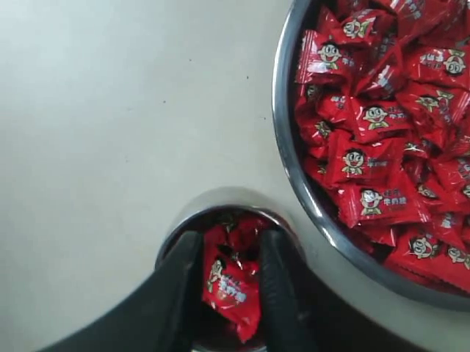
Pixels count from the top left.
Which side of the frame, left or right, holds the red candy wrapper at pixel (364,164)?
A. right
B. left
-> A
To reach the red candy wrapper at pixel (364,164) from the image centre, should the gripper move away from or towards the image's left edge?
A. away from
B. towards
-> A
